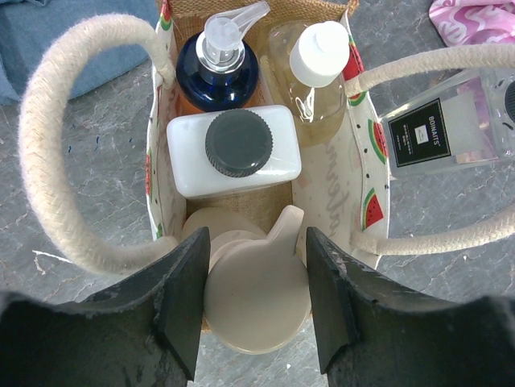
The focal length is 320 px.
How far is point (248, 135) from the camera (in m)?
0.163
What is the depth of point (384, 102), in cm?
38.1
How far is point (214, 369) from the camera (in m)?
0.326
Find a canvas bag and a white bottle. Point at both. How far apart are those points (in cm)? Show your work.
Canvas bag: at (342, 183), depth: about 25.8 cm
White bottle: at (238, 149), depth: about 16.1 cm
Offset in the image plane: about 7.9 cm
Depth offset = 25.8 - 16.1 = 9.7 cm
Total distance = sqrt(offset in the image plane^2 + depth offset^2) = sqrt(7.9^2 + 9.7^2) = 12.5 cm
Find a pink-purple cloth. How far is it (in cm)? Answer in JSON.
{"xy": [463, 22], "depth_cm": 37.3}
